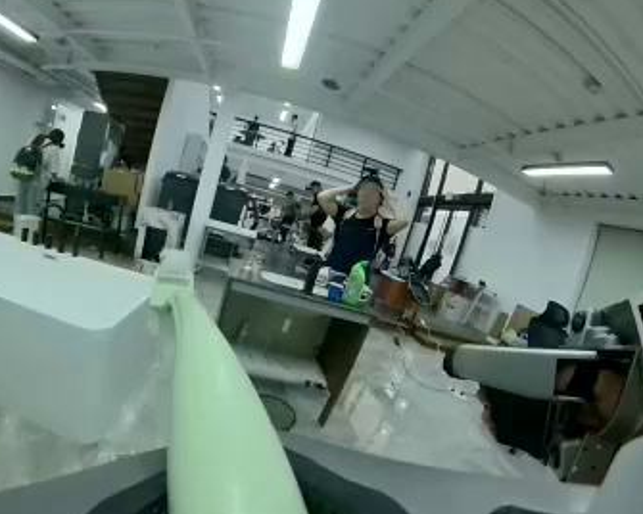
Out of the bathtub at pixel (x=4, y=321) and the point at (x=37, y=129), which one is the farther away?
point at (x=37, y=129)
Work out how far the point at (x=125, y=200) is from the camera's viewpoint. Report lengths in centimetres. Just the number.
328.0
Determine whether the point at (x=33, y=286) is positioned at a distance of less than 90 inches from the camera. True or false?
true
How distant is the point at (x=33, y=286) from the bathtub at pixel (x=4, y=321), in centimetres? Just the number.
66.9
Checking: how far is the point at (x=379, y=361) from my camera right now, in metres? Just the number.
2.976
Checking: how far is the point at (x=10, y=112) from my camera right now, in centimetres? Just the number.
266.9
